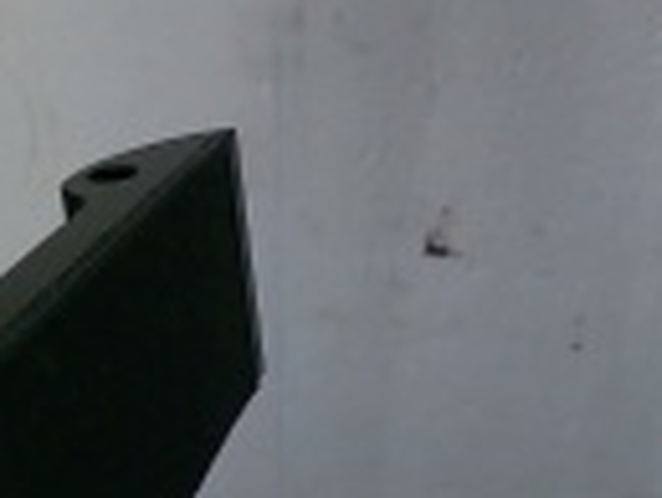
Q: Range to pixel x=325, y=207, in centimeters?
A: Approx. 28.1 centimeters.
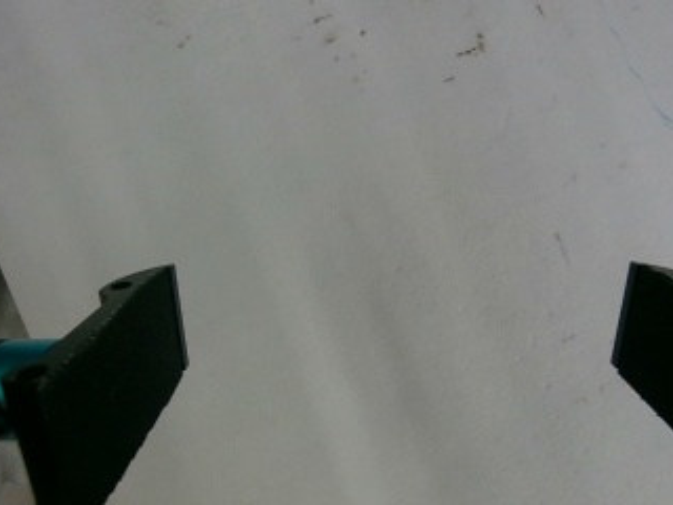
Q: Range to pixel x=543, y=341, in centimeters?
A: Approx. 20.0 centimeters.
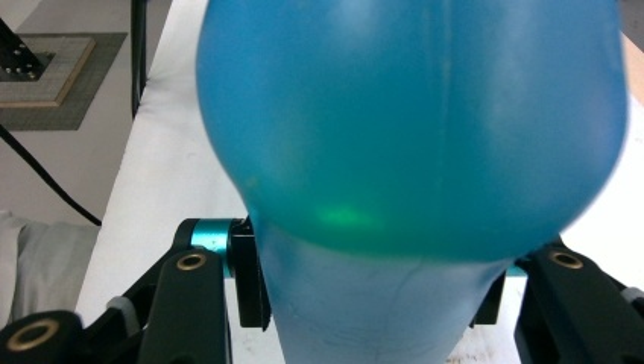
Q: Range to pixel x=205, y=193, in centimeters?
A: Approx. 26.8 centimeters.
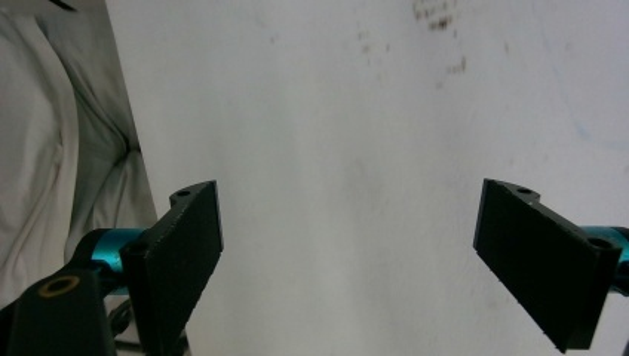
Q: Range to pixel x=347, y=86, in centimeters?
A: Approx. 23.1 centimeters.
